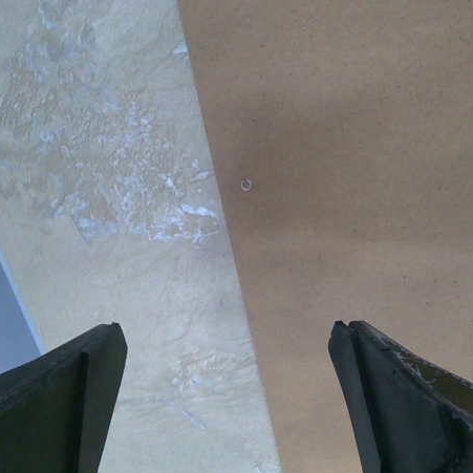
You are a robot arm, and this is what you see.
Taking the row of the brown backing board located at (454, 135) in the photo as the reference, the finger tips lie below it.
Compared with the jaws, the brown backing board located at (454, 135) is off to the right.
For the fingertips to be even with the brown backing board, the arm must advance 65 millimeters.
